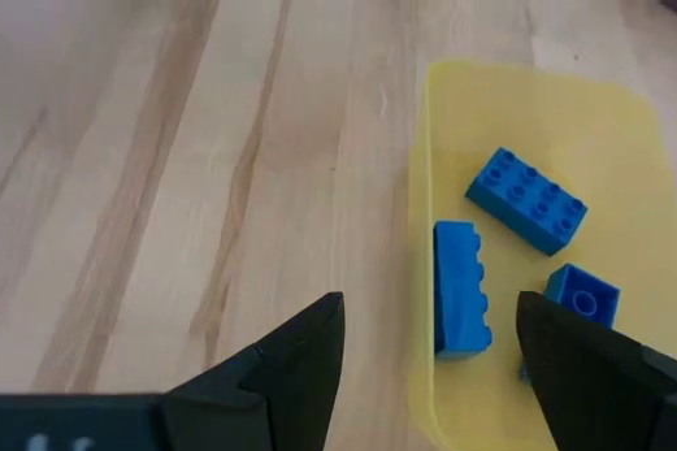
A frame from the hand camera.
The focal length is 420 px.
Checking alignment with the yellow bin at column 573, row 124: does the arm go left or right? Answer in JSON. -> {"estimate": "right"}
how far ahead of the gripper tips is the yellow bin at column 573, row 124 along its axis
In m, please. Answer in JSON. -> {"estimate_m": 0.157}
